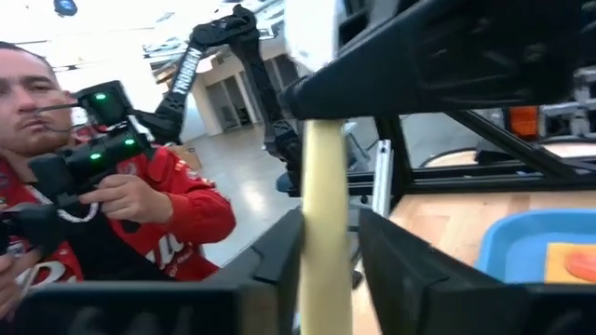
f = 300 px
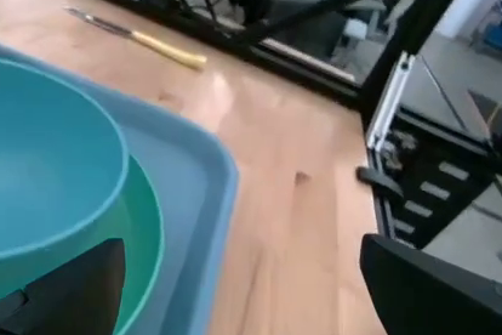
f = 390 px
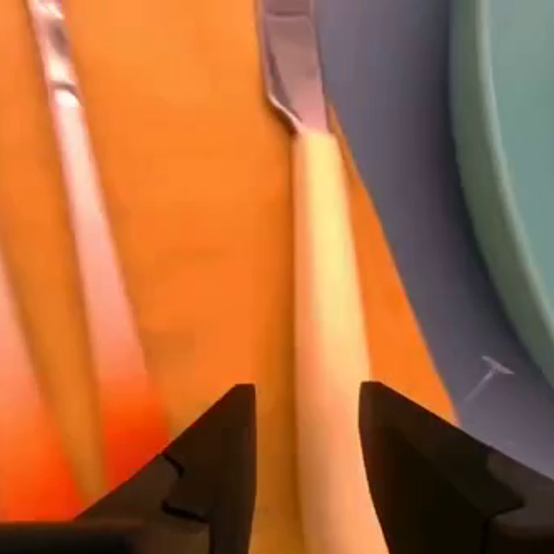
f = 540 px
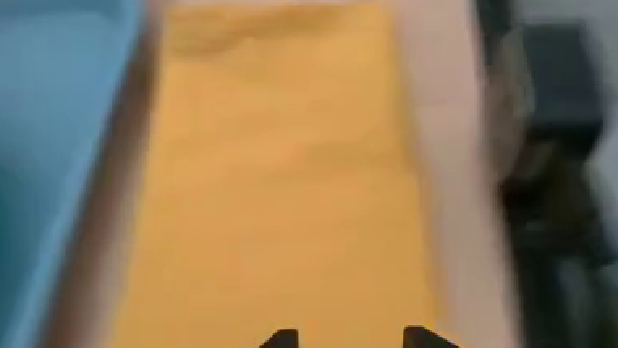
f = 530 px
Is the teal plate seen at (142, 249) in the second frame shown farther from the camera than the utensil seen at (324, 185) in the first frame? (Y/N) Y
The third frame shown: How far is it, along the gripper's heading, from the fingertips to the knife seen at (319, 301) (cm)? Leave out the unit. 1.7
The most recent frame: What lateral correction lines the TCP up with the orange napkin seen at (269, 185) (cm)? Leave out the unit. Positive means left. +2.2
